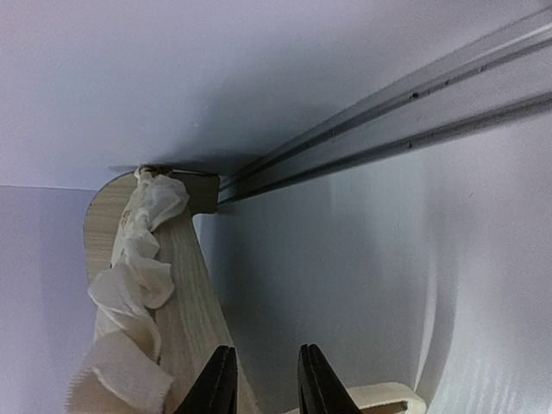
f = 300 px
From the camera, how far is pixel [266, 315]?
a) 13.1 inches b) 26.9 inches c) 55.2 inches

a

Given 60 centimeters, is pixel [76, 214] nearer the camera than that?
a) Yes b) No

b

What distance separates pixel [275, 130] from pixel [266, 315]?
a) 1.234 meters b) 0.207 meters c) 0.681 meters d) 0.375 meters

b

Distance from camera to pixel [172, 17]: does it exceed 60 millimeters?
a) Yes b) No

a

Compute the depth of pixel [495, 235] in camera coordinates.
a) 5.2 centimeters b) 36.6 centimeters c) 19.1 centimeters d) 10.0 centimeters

d

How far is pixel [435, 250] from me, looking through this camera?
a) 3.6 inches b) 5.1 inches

b

